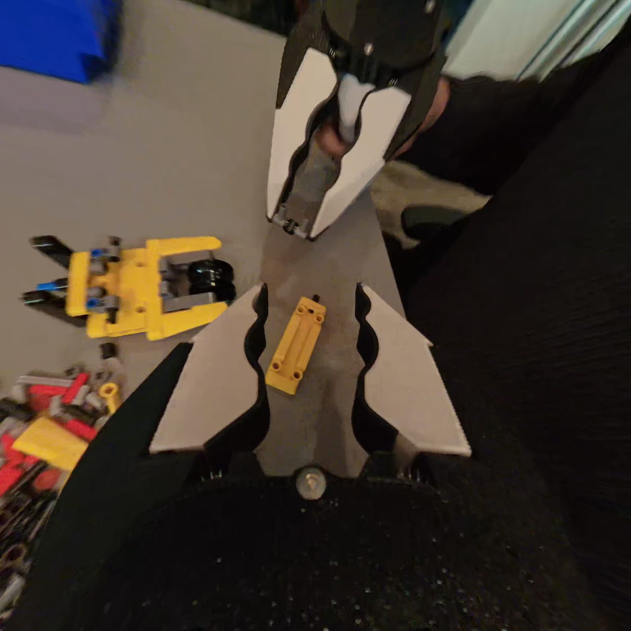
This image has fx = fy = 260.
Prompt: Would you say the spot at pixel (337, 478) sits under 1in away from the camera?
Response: no

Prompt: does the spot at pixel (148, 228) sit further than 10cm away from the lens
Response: yes

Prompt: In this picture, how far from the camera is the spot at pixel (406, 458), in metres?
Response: about 0.065m

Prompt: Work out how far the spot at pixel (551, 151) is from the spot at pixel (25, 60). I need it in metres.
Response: about 0.397m

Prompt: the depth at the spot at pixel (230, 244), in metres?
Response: about 0.216m

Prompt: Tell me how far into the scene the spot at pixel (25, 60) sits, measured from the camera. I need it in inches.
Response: about 8.3in

